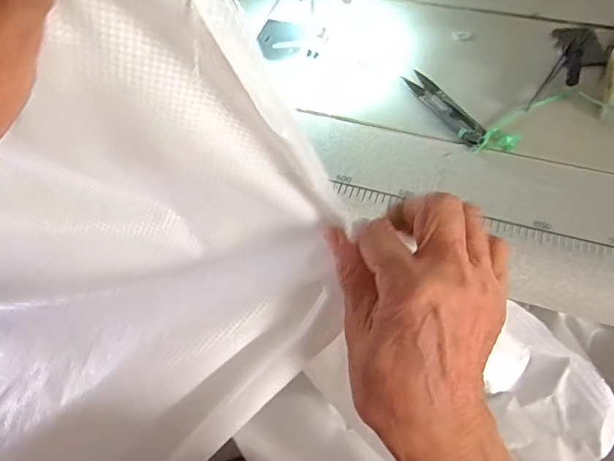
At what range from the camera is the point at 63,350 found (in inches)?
12.92

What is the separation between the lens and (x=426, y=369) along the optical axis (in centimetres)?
23.0

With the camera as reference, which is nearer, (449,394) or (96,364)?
(449,394)

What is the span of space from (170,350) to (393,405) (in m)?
0.138

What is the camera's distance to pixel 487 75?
1.454ft

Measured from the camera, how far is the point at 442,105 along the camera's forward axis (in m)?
0.426

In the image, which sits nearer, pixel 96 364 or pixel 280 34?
pixel 96 364

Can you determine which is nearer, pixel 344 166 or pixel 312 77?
pixel 344 166

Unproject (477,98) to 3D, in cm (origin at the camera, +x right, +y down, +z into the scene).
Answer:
(14.7, -11.3, 42.9)

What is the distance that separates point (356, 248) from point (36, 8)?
16.7 centimetres

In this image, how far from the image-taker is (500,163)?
391 mm

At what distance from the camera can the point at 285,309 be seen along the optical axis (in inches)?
11.17

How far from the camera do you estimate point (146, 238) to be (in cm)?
30.8

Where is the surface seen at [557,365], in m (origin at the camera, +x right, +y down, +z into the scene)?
(0.247, 0.133, 0.493)

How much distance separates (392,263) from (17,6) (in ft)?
0.564

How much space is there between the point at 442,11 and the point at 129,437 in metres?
0.459

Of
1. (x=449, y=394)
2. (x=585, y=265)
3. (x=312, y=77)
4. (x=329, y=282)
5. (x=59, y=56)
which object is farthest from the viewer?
(x=312, y=77)

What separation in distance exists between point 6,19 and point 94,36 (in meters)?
0.033

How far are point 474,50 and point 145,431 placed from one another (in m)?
0.418

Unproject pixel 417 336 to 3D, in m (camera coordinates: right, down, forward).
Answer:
(0.050, 0.048, 0.227)

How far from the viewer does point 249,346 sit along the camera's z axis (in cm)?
30.1

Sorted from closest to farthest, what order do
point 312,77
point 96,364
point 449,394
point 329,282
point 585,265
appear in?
point 449,394
point 329,282
point 96,364
point 585,265
point 312,77

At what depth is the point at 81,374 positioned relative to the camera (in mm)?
307
